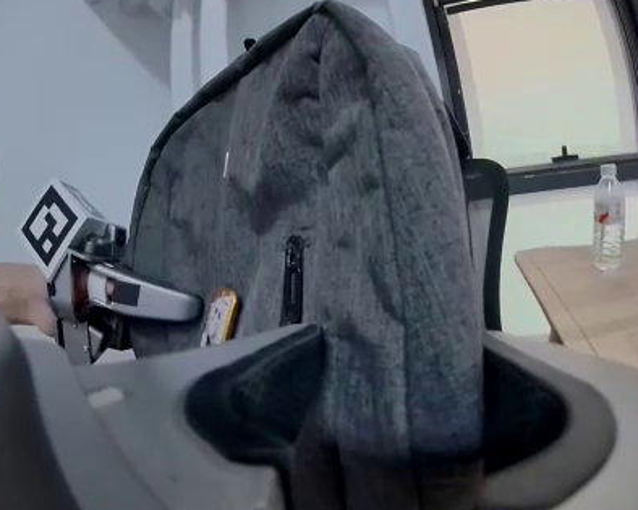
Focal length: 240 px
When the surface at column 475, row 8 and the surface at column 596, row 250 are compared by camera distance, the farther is the surface at column 475, row 8.
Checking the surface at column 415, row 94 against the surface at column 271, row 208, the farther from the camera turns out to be the surface at column 271, row 208.
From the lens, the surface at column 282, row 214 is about 14.2 centimeters away.
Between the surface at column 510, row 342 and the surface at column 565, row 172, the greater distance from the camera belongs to the surface at column 565, row 172.
